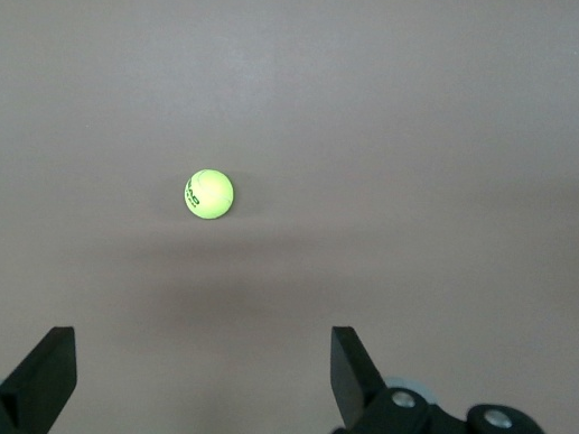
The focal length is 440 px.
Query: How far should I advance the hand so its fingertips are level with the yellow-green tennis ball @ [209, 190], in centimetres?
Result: 40.4 centimetres.
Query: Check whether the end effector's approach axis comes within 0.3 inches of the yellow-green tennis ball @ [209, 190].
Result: no
